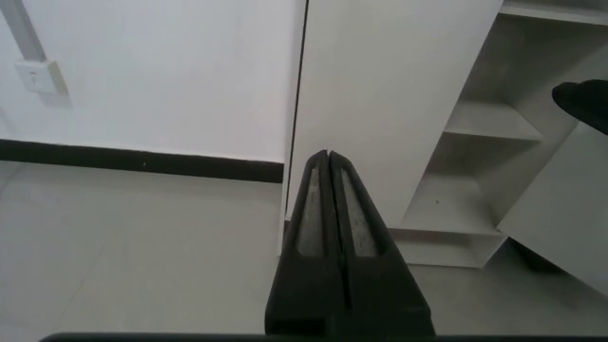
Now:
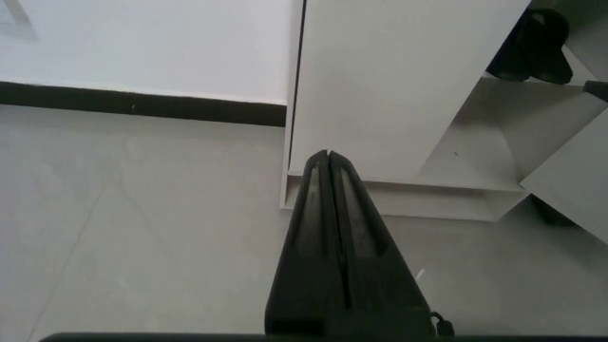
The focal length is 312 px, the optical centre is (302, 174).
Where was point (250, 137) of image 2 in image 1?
[250, 191]
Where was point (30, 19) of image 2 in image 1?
[70, 91]
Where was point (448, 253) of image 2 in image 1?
[440, 298]
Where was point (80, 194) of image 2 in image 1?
[88, 241]
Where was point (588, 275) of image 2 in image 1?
[578, 319]
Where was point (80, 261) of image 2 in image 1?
[81, 306]
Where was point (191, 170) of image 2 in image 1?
[194, 220]
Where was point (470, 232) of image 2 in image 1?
[459, 278]
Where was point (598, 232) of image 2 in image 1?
[572, 269]
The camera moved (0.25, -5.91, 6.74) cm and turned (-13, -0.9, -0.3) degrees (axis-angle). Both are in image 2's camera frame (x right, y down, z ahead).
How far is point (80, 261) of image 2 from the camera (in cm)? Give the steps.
Match in image 1: (81, 306)
Lens distortion: small
Corrected for the turn = (81, 306) rotated by (13, 0.9, 0.3) degrees = (102, 227)
Parallax in y = 227 - 261 = -34 px
Pixels from centre = 227 - 174 = 53 px
Depth = (focal length * move down - pixels from centre * move ahead) / parallax = (312 * (-5.91) - 53 * 6.74) / (-34) = (-1843.92 - 357.22) / (-34) = -2201.14 / (-34) = 64.7 cm
